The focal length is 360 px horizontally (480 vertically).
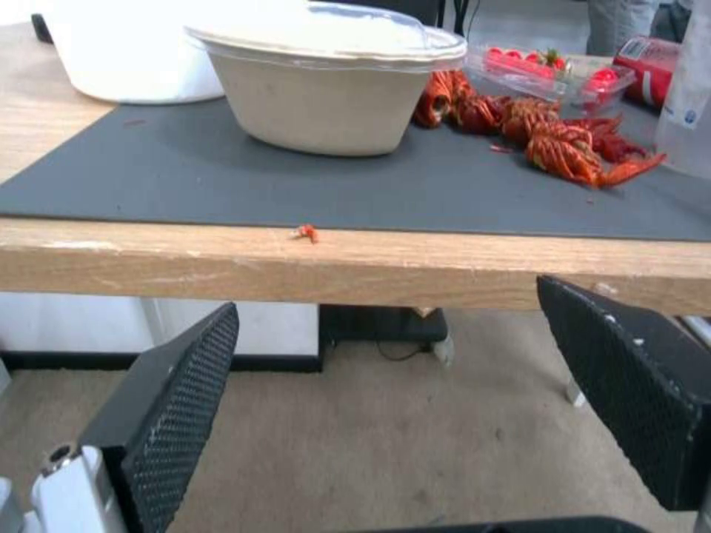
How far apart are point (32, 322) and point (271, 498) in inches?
32.92

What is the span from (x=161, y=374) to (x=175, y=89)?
1.033 feet

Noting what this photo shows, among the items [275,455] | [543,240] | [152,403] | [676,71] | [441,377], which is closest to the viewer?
[152,403]

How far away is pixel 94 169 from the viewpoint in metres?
0.233

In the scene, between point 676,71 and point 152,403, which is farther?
point 676,71

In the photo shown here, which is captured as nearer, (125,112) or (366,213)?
(366,213)

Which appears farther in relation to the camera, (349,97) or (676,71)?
(676,71)

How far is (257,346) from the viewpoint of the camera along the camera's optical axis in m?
1.127

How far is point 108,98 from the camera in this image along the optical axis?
32.8cm

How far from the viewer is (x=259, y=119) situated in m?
0.261

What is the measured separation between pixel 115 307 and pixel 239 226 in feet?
3.477

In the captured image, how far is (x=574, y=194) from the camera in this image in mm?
255

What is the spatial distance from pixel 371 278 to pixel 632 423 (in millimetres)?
122

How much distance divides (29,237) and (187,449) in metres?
0.166

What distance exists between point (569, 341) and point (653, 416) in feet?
0.098

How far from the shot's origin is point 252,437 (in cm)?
99.2

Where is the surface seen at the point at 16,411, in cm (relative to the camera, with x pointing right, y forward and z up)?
(-97.3, 102.2, -29.2)

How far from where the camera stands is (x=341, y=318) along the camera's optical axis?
4.046 feet

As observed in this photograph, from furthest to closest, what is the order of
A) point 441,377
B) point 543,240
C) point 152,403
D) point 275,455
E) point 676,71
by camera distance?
point 441,377, point 275,455, point 676,71, point 543,240, point 152,403

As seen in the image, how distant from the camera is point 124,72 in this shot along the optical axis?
1.033 ft

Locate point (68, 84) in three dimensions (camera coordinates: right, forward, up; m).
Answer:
(-0.301, 0.371, 0.149)

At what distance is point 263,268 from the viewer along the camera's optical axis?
0.601 feet

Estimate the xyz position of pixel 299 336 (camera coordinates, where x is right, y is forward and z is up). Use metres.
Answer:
(-0.177, 1.113, -0.145)
